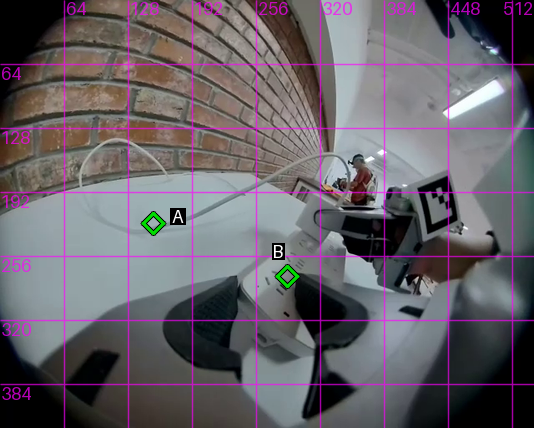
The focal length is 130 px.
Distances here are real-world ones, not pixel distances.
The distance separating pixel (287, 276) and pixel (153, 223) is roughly 18.6 cm.
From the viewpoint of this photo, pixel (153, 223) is 14.0 cm away.
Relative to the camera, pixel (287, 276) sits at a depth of 10.9 cm.
